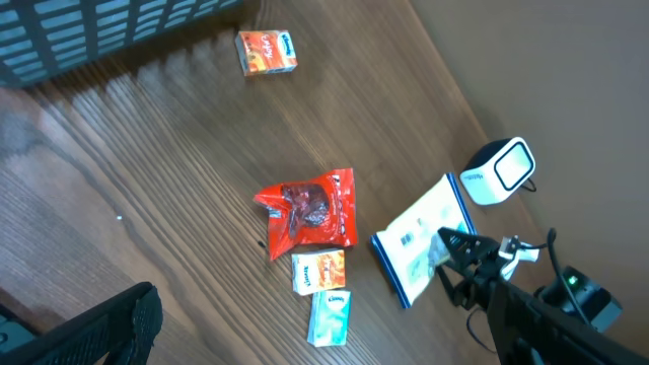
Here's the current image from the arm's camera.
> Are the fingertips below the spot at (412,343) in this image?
No.
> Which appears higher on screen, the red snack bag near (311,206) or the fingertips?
In the frame, the red snack bag near (311,206) appears higher than the fingertips.
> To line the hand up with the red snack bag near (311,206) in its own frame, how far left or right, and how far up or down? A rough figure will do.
To line the gripper up with the red snack bag near (311,206) in its own frame, it should move 2 centimeters to the left and 14 centimeters down.
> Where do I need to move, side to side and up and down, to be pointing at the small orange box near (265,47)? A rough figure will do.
Getting the TCP in line with the small orange box near (265,47) takes 8 centimeters to the left and 4 centimeters up.
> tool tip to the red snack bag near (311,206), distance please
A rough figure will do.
The separation between the fingertips and the red snack bag measures 33 centimeters.
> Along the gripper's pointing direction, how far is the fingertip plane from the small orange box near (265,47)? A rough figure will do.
The approach-axis offset between the TCP and the small orange box near (265,47) is 40 centimeters.
